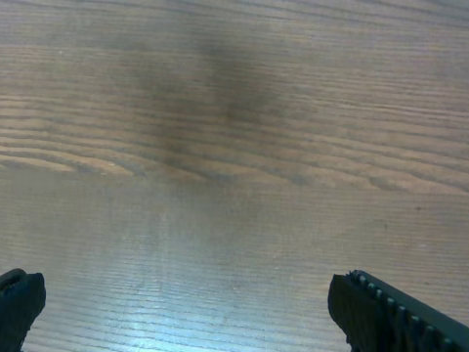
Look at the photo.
The distance from the gripper fingertips to the wooden side board at pixel <188, 265> is what?
[A] 33.4 cm
[B] 51.0 cm
[C] 77.7 cm
[D] 21.9 cm

D

